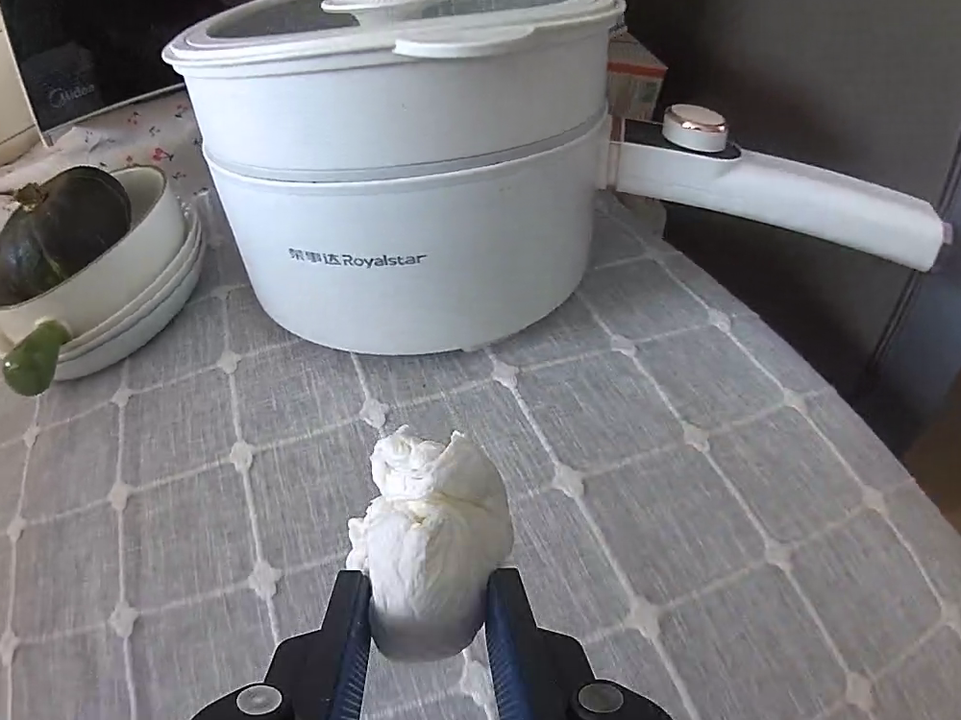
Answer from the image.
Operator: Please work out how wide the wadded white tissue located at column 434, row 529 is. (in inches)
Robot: 1.3 in
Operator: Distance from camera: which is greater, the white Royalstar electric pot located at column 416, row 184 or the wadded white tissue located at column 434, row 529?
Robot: The white Royalstar electric pot
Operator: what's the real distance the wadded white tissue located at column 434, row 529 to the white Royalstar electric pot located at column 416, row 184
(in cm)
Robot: 17.0 cm
